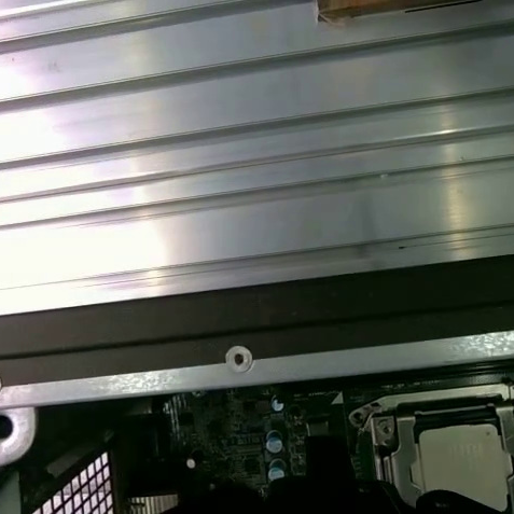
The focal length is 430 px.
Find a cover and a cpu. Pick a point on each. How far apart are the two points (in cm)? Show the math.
Cover: pixel (403, 458), depth ≈ 21.2 cm
Cpu: pixel (460, 455), depth ≈ 20.9 cm
Offset in the image plane ≈ 2.7 cm
Depth offset = 21.2 - 20.9 = 0.3 cm
Total distance = √(offset in the image plane² + depth offset²) = √(2.7² + 0.3²) = 2.7 cm
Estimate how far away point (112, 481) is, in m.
0.195
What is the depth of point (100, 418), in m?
0.145
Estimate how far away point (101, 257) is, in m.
0.273
